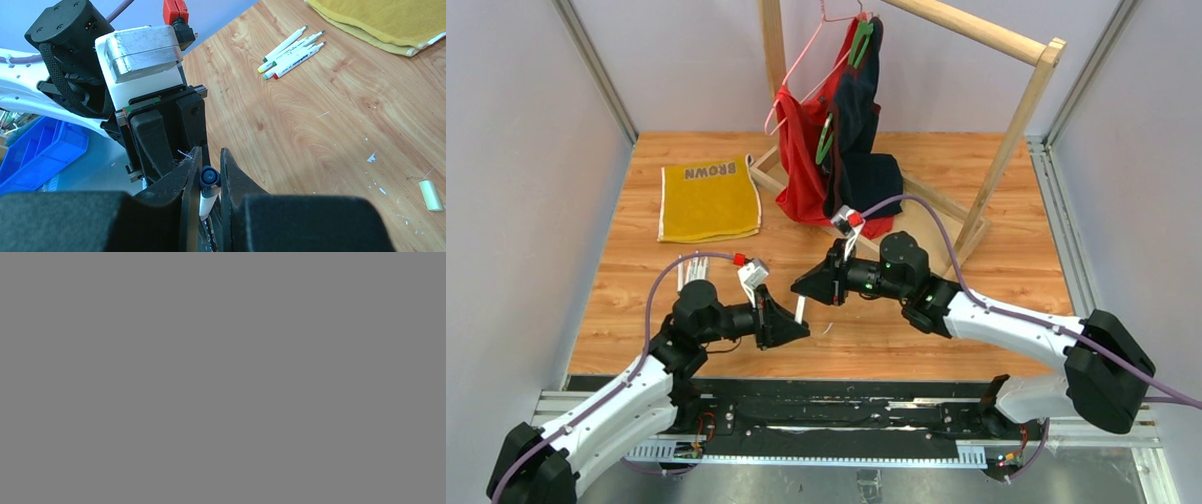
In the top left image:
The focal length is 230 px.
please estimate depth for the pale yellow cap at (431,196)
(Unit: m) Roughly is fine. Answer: 0.24 m
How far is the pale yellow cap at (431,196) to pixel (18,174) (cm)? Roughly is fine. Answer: 90 cm
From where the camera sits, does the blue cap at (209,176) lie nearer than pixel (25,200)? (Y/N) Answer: N
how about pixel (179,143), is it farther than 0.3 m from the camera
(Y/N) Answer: N
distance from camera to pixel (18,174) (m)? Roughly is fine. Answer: 0.64 m
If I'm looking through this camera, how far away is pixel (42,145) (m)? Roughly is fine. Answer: 0.74 m
